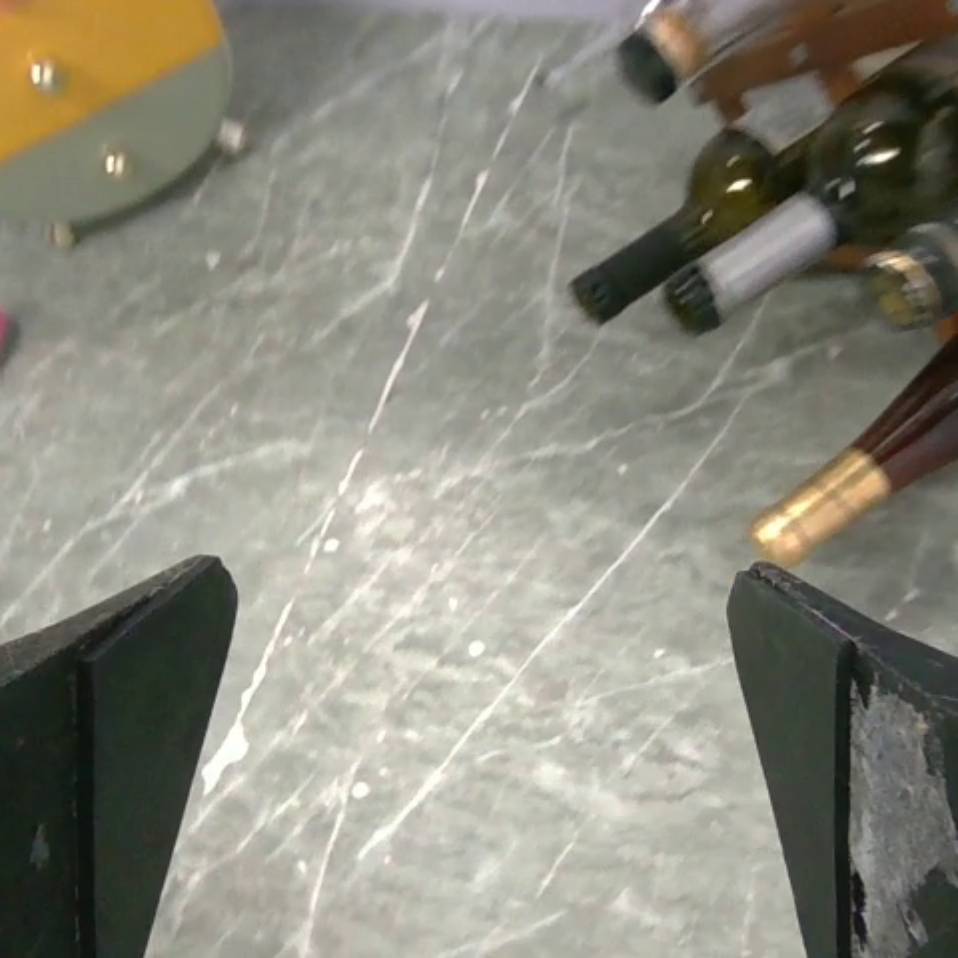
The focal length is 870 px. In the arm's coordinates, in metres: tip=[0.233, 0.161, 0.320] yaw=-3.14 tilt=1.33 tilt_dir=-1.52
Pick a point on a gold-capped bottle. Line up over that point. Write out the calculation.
Gold-capped bottle: at (879, 456)
Going straight down, the gripper lands at: (630, 788)
Error right in the image ≈ 0.127 m
Error up in the image ≈ 0.133 m
Image right, in the arm's axes = (cos(yaw), sin(yaw)) = (cos(-3.14), sin(-3.14)) = (-1.000, -0.002)
Image up, in the arm's axes = (-sin(yaw), cos(yaw)) = (0.002, -1.000)
Move = error right × image right + error up × image up = 0.127 × (-1.000, -0.002) + 0.133 × (0.002, -1.000) = (-0.127, -0.133) m
New position = tip + move = (0.233, 0.161) + (-0.127, -0.133) = (0.106, 0.028) m
Length of the move = √((-0.127)² + (-0.133)²) = 0.184 m
Lined up before moving (within 0.02 m)? 0.184 ≥ 0.02, so no
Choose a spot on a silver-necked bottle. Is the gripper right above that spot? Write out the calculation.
Silver-necked bottle: at (799, 236)
Going straight down, the gripper lands at: (630, 788)
Error right in the image ≈ 0.093 m
Error up in the image ≈ 0.193 m
Image right, in the arm's axes = (cos(yaw), sin(yaw)) = (cos(-3.14), sin(-3.14)) = (-1.000, -0.002)
Image up, in the arm's axes = (-sin(yaw), cos(yaw)) = (0.002, -1.000)
Move = error right × image right + error up × image up = 0.093 × (-1.000, -0.002) + 0.193 × (0.002, -1.000) = (-0.093, -0.193) m
New position = tip + move = (0.233, 0.161) + (-0.093, -0.193) = (0.140, -0.032) m
Length of the move = √((-0.093)² + (-0.193)²) = 0.214 m
Lined up (within 0.02 m)? 0.214 ≥ 0.02, so no
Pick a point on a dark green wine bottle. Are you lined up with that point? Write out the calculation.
Dark green wine bottle: at (719, 196)
Going straight down, the gripper lands at: (630, 788)
Error right in the image ≈ 0.070 m
Error up in the image ≈ 0.280 m
Image right, in the arm's axes = (cos(yaw), sin(yaw)) = (cos(-3.14), sin(-3.14)) = (-1.000, -0.002)
Image up, in the arm's axes = (-sin(yaw), cos(yaw)) = (0.002, -1.000)
Move = error right × image right + error up × image up = 0.070 × (-1.000, -0.002) + 0.280 × (0.002, -1.000) = (-0.069, -0.280) m
New position = tip + move = (0.233, 0.161) + (-0.069, -0.280) = (0.164, -0.119) m
Length of the move = √((-0.069)² + (-0.280)²) = 0.288 m
Lined up (within 0.02 m)? 0.288 ≥ 0.02, so no
